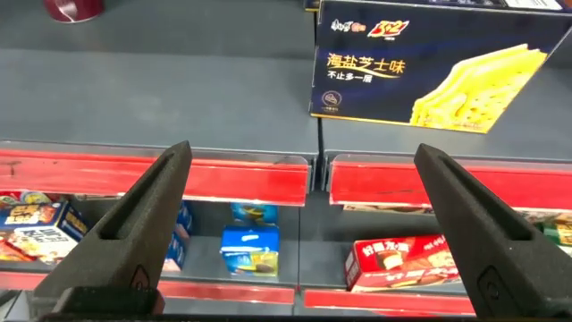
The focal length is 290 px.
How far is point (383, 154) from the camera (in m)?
0.24
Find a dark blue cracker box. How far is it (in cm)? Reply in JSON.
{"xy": [427, 63], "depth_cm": 21.0}
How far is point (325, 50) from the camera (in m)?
0.21
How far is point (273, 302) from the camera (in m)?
0.57
